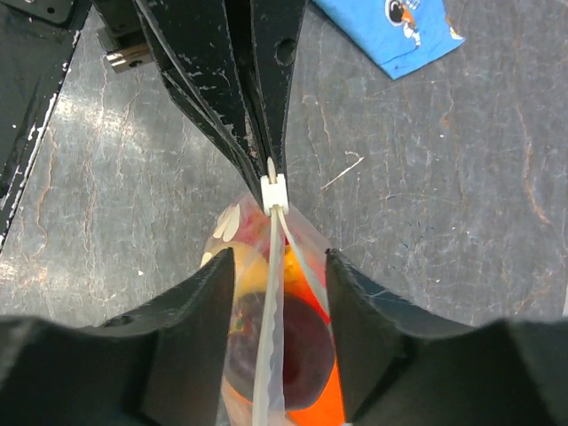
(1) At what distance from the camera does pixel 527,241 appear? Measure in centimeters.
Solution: 48.9
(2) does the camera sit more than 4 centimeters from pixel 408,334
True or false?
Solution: true
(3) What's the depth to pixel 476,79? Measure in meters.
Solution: 0.478
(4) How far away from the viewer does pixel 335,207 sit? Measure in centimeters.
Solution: 41.1
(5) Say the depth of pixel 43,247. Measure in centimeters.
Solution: 32.9
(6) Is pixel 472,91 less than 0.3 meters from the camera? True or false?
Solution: false
